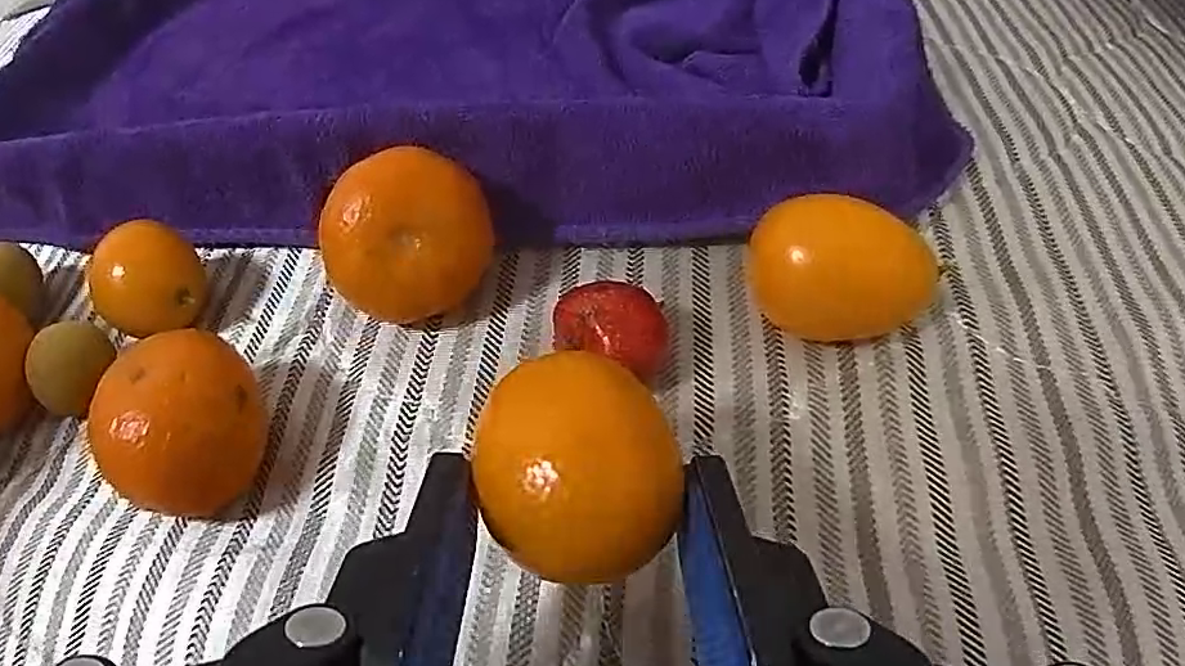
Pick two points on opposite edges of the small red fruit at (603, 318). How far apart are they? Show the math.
Physical size ≈ 2.4 cm
Edges: (559, 301), (668, 344)
Size in the image = √((668 − 559)² + (344 − 301)²) = 117 px
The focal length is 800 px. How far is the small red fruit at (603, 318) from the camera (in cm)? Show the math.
Distance = focal length × physical size / size in the image = 800 × 2.4 / 117 = 16.4 cm
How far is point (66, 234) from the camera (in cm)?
22.1
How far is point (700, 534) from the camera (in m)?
0.102
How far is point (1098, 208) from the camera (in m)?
0.188
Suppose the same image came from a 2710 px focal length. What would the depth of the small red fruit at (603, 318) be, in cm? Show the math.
Distance = focal length × physical size / size in the image = 2710 × 2.4 / 117 = 55.6 cm
